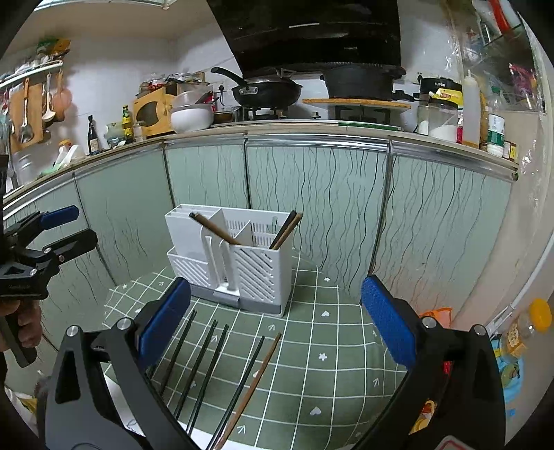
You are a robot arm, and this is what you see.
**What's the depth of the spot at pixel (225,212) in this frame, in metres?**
0.396 metres.

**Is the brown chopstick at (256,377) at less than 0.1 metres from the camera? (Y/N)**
N.

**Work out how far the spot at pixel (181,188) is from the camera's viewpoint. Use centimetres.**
89.3 centimetres.

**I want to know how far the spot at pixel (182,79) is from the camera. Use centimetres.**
90.0 centimetres.

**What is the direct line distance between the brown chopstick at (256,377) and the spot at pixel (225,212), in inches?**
11.7 inches.

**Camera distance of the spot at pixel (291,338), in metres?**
0.334 metres.

